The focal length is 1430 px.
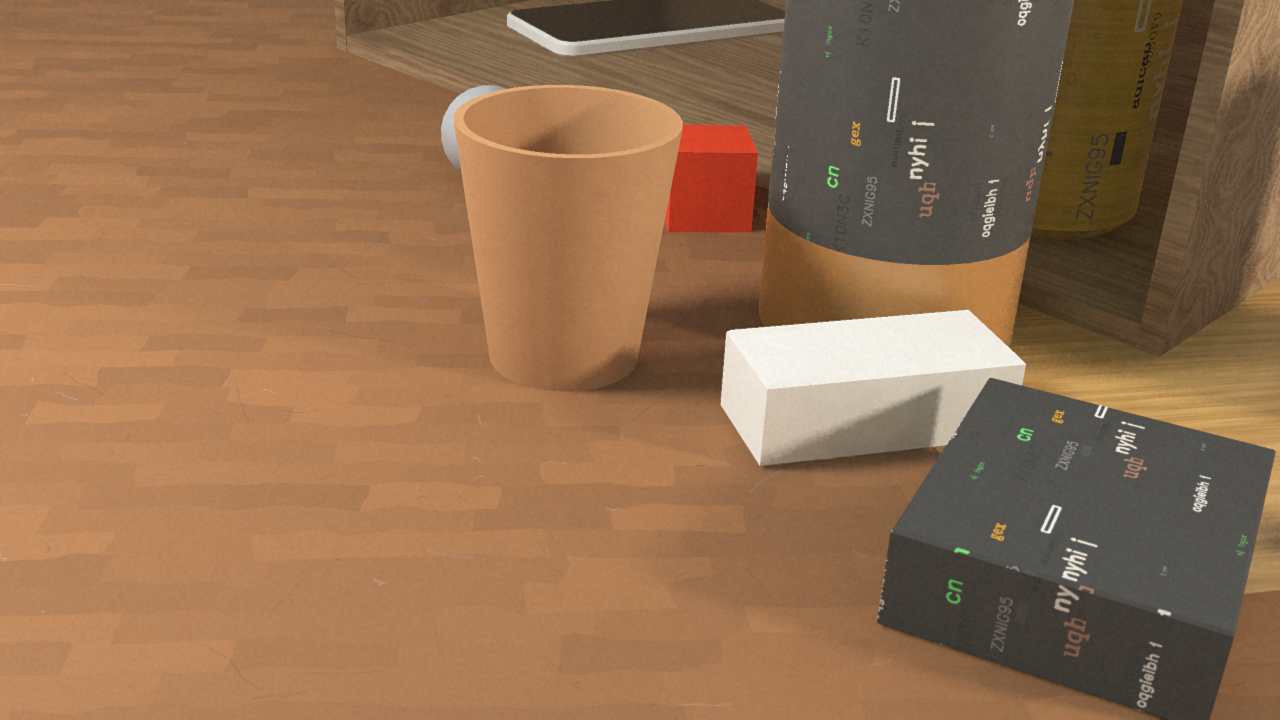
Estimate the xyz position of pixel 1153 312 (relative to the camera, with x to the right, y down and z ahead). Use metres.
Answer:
(0.173, -0.016, 0.481)

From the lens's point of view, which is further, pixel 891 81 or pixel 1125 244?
pixel 1125 244

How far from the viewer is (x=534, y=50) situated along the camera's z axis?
752mm

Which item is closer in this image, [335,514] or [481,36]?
[335,514]

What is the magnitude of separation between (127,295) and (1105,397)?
1.079ft

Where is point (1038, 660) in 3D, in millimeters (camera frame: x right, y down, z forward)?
(92, 70, 331)

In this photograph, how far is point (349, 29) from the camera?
2.497 feet

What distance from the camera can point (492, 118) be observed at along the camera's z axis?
1.471ft

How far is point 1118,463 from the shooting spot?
0.37 meters

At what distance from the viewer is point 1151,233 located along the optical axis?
56.0cm

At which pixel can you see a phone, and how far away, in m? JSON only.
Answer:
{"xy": [642, 24], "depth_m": 0.776}

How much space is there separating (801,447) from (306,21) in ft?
1.70

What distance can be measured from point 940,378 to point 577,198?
0.382 feet

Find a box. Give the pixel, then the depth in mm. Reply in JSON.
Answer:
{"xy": [1082, 548], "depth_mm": 332}

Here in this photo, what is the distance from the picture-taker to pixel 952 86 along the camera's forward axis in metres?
0.42

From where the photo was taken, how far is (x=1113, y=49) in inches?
20.09

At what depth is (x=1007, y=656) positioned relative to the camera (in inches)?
13.18

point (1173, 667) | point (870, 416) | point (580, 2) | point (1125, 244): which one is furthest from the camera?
point (580, 2)

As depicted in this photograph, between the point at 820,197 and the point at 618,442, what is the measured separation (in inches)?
4.01
